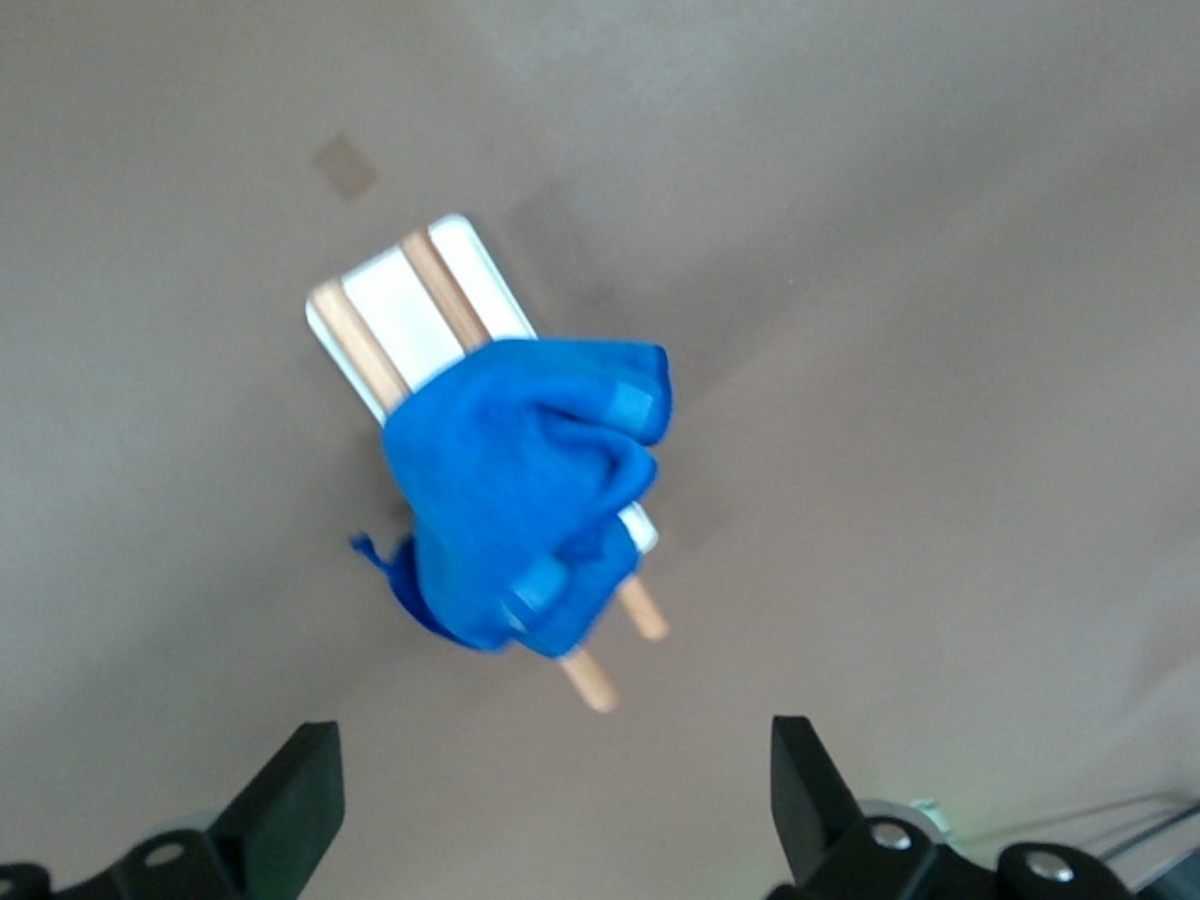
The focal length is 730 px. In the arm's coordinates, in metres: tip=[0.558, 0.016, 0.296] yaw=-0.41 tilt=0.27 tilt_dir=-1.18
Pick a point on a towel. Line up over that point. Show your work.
Towel: pixel (524, 497)
Where the gripper would land: (510, 515)
Offset right in the picture ≈ 0.006 m
Offset up in the picture ≈ 0.007 m
Picture right, in the arm's axes = (cos(yaw), sin(yaw)) = (cos(-0.41), sin(-0.41)) = (0.917, -0.399)
Picture up, in the arm's axes = (-sin(yaw), cos(yaw)) = (0.399, 0.917)
Move = offset right · picture right + offset up · picture up = 0.006 · (0.917, -0.399) + 0.007 · (0.399, 0.917) = (0.008, 0.004) m
New position = tip + move = (0.558, 0.016) + (0.008, 0.004) = (0.566, 0.020) m
Distance to move = √(0.008² + 0.004²) = 0.009 m
Lined up before moving (within 0.02 m)? 0.009 < 0.02, so yes
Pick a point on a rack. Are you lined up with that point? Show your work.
Rack: pixel (398, 300)
Where the gripper would land: (510, 515)
Offset right in the picture ≈ -0.049 m
Offset up in the picture ≈ 0.079 m
Picture right, in the arm's axes = (cos(yaw), sin(yaw)) = (cos(-0.41), sin(-0.41)) = (0.917, -0.399)
Picture up, in the arm's axes = (-sin(yaw), cos(yaw)) = (0.399, 0.917)
Move = offset right · picture right + offset up · picture up = -0.049 · (0.917, -0.399) + 0.079 · (0.399, 0.917) = (-0.013, 0.092) m
New position = tip + move = (0.558, 0.016) + (-0.013, 0.092) = (0.545, 0.108) m
Distance to move = √((-0.013)² + 0.092²) = 0.093 m
Lined up (within 0.02 m)? 0.093 ≥ 0.02, so no
